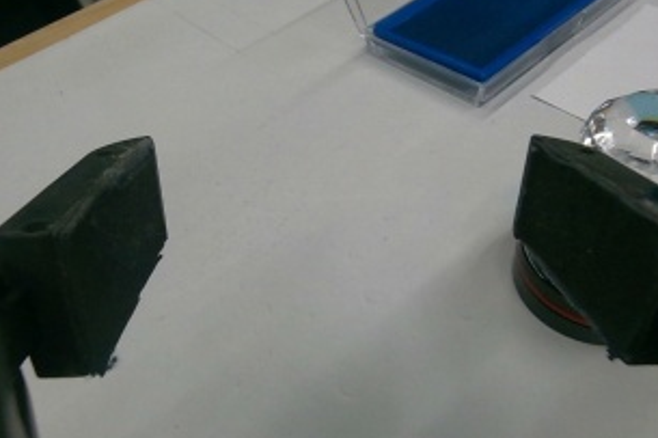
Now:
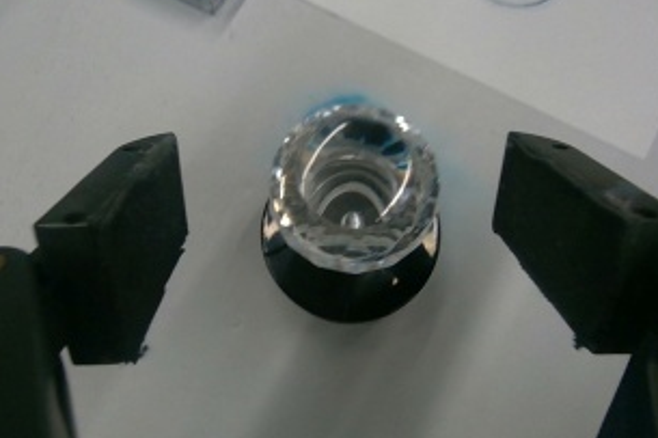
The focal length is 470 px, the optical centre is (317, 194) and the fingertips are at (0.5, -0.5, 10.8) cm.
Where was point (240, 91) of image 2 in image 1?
[494, 156]
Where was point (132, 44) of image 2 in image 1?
[412, 115]
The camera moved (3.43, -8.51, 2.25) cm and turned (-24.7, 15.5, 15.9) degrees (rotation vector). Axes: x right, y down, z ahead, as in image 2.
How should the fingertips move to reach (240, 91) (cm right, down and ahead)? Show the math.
In image 1: (494, 156)
Lens distortion: small
Without the rotation = (494, 156) rotated by (24.7, -15.5, -15.9) degrees = (327, -95)
Parallax in y = -95 - 91 = -186 px
Pixels from centre = -95 - 194 = -289 px
Depth = (focal length * move down - pixels from centre * move ahead) / parallax = (470 * (-8.51) - (-289) * 2.25) / (-186) = (-3999.7 - (-650.25)) / (-186) = -3349.45 / (-186) = 18.0 cm
Right of the camera = (x - centre x) * depth / focal length = (240 - 317) * 18.0 / 470 = -2.9 cm
Down from the camera = (y - centre y) * depth / focal length = (91 - 194) * 18.0 / 470 = -3.9 cm
Offset = (right, down, depth) - fingertips = (-2.9, -3.9, 18.0) - (0.5, -0.5, 10.8) = (-3.4, -3.4, 7.2) cm
Between the fingers? no
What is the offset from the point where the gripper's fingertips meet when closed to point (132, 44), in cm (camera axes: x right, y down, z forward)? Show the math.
In image 1: (412, 115)
Lens distortion: small
Without the rotation = (412, 115) rotated by (24.7, -15.5, -15.9) degrees = (227, -132)
Parallax in y = -132 - 44 = -176 px
Pixels from centre = -132 - 194 = -326 px
Depth = (focal length * move down - pixels from centre * move ahead) / parallax = (470 * (-8.51) - (-326) * 2.25) / (-176) = (-3999.7 - (-733.5)) / (-176) = -3266.2 / (-176) = 18.6 cm
Right of the camera = (x - centre x) * depth / focal length = (132 - 317) * 18.6 / 470 = -7.3 cm
Down from the camera = (y - centre y) * depth / focal length = (44 - 194) * 18.6 / 470 = -5.9 cm
Offset = (right, down, depth) - fingertips = (-7.3, -5.9, 18.6) - (0.5, -0.5, 10.8) = (-7.8, -5.4, 7.8) cm
Between the fingers? no
